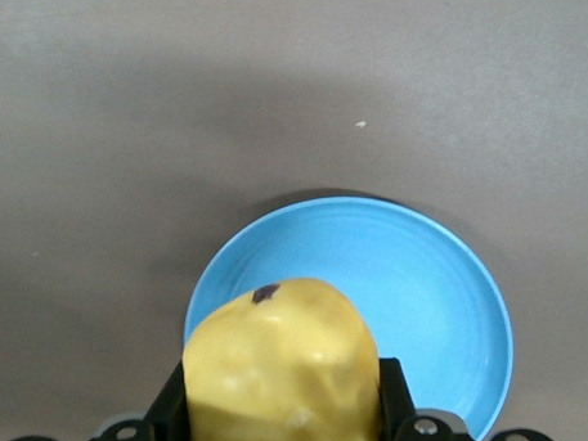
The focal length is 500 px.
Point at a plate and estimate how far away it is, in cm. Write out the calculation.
Pixel: (429, 301)
Edges: (221, 249), (513, 348)
Size in pixels = √((513 − 221)² + (348 − 249)²) = 308 px
Real size ≈ 17.8 cm
Depth = focal length × real size ÷ size in pixels = 500 × 17.8 ÷ 308 = 28.9 cm
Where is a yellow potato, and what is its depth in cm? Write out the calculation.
Pixel: (281, 365)
Edges: (186, 396), (378, 391)
Size in pixels = √((378 − 186)² + (396 − 391)²) = 192 px
Real size ≈ 5.2 cm
Depth = focal length × real size ÷ size in pixels = 500 × 5.2 ÷ 192 = 13.5 cm
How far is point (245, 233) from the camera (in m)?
0.289
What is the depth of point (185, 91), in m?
0.299
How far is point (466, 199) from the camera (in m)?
0.297
